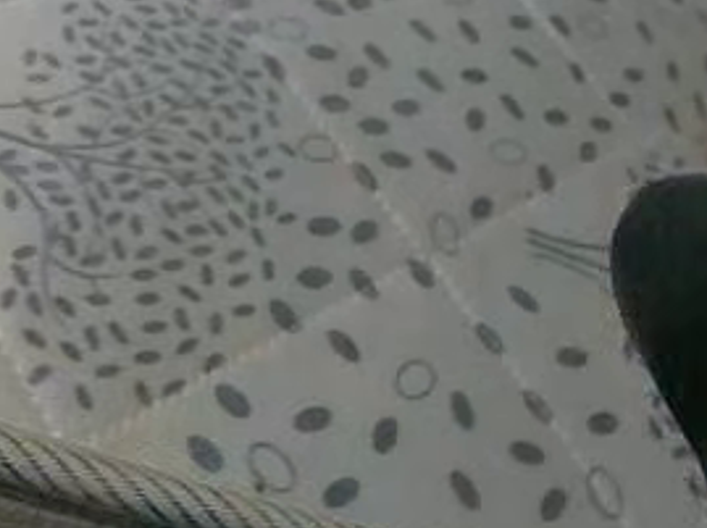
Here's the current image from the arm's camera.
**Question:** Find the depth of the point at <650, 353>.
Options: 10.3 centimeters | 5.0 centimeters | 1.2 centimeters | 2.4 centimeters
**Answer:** 10.3 centimeters

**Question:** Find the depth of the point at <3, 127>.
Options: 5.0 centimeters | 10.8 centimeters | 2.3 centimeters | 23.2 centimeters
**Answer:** 23.2 centimeters

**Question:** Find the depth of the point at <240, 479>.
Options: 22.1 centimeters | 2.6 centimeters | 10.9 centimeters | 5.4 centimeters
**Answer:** 22.1 centimeters

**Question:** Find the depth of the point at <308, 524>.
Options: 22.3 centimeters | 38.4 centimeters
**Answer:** 22.3 centimeters

